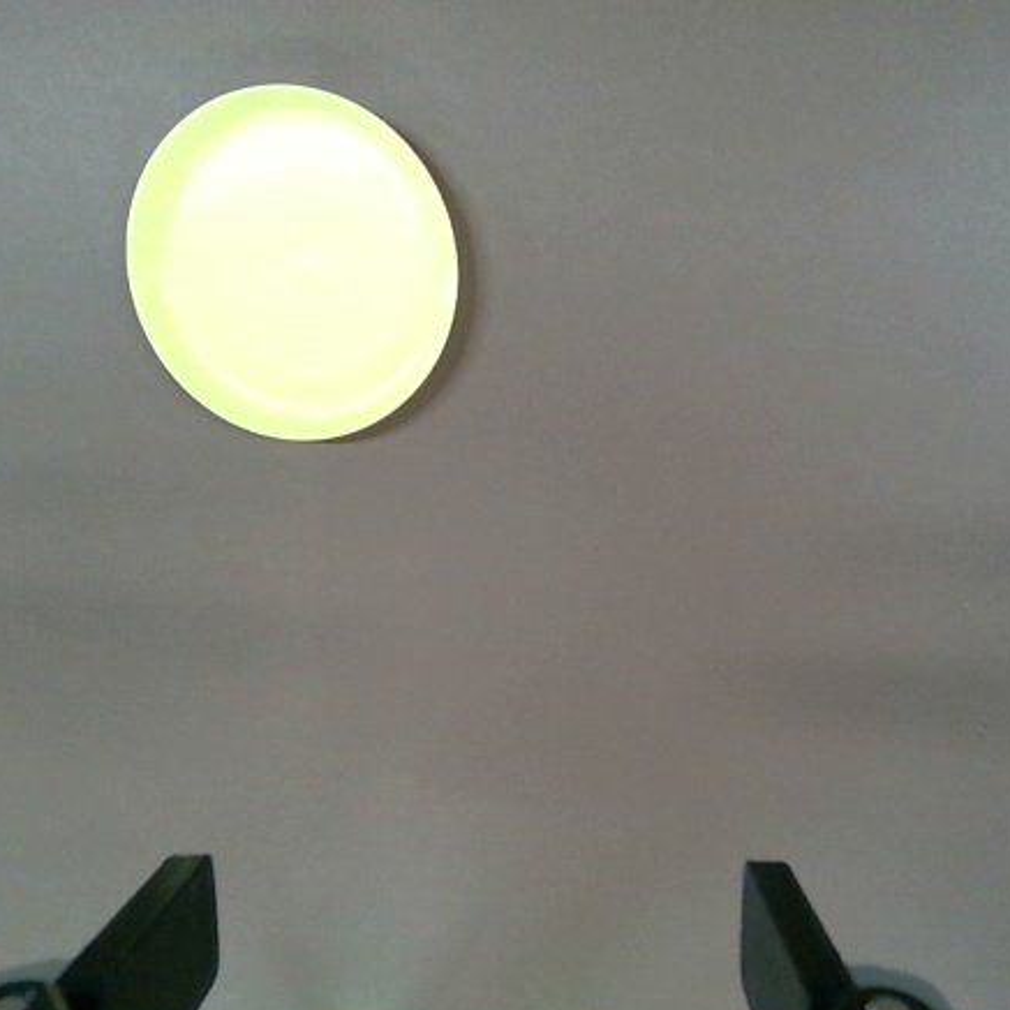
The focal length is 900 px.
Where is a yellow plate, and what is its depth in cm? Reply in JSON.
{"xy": [292, 262], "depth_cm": 49.6}
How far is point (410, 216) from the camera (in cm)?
48.3
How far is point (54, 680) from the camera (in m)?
0.587
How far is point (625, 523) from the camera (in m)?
0.526
